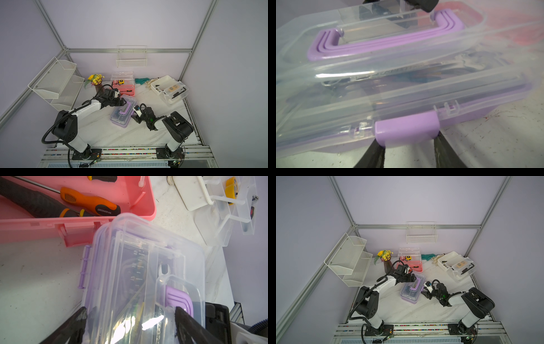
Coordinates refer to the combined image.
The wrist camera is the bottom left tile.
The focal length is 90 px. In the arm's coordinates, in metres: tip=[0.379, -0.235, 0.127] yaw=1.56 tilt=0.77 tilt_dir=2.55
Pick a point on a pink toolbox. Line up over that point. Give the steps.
Pink toolbox: at (72, 227)
Where the gripper would land: (107, 293)
Gap right in the image ~ -0.062 m
Gap up in the image ~ 0.089 m
Image right, in the arm's axes = (cos(yaw), sin(yaw)) = (cos(1.56), sin(1.56)) = (0.011, 1.000)
Image up, in the arm's axes = (-sin(yaw), cos(yaw)) = (-1.000, 0.011)
Move = gap right * image right + gap up * image up = -0.062 * (0.011, 1.000) + 0.089 * (-1.000, 0.011) = (-0.090, -0.061) m
New position = tip + move = (0.379, -0.235) + (-0.090, -0.061) = (0.289, -0.296) m
Distance to move = sqrt((-0.090)**2 + (-0.061)**2) = 0.109 m
Lined up before the move (within 0.02 m)? 0.109 >= 0.02, so no
